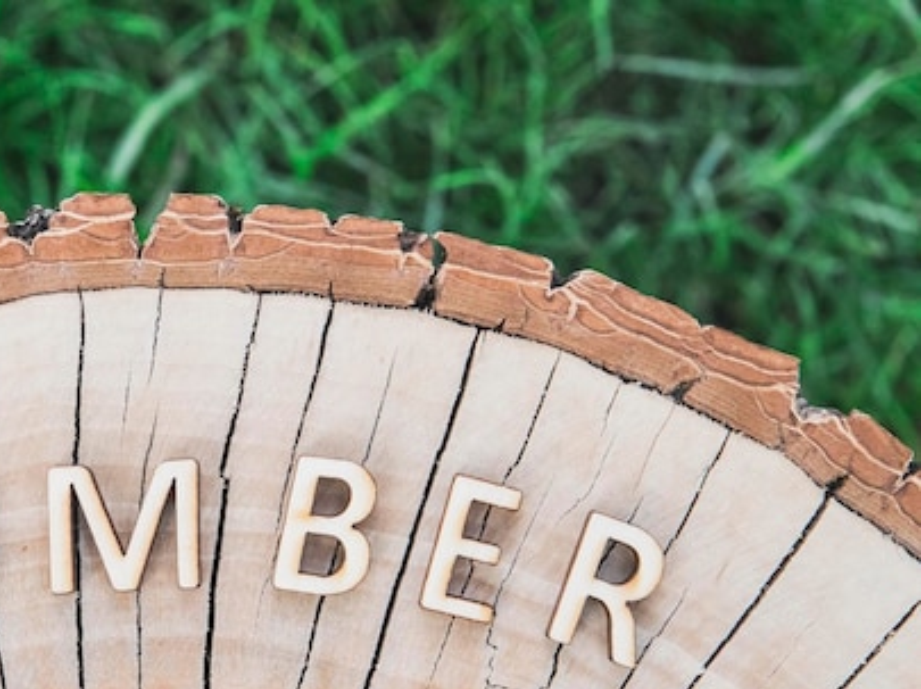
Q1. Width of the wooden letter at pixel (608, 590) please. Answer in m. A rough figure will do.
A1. The wooden letter at pixel (608, 590): about 0.02 metres.

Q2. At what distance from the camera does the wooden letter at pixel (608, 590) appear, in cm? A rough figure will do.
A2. Roughly 46 centimetres from the viewpoint.

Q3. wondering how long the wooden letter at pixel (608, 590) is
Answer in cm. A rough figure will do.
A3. around 3 centimetres

